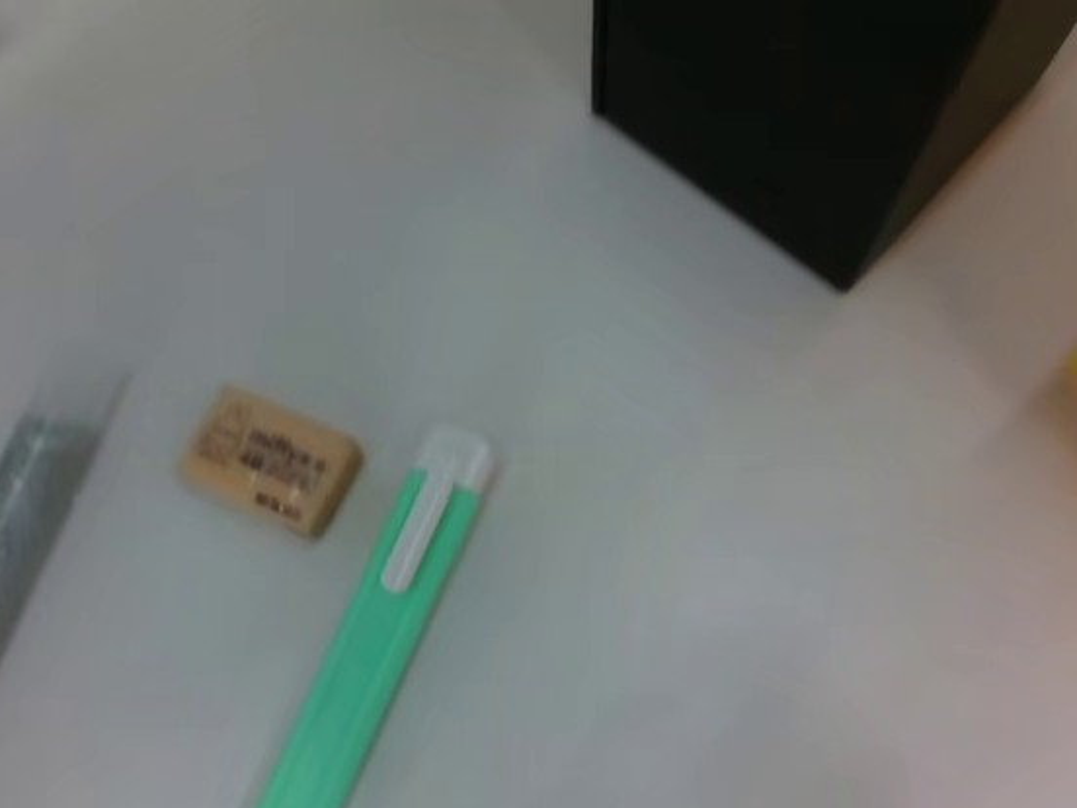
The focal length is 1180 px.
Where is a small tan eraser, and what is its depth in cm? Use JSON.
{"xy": [260, 457], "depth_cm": 23.8}
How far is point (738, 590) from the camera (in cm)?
23.0
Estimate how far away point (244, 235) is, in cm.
26.5
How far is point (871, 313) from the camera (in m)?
0.244
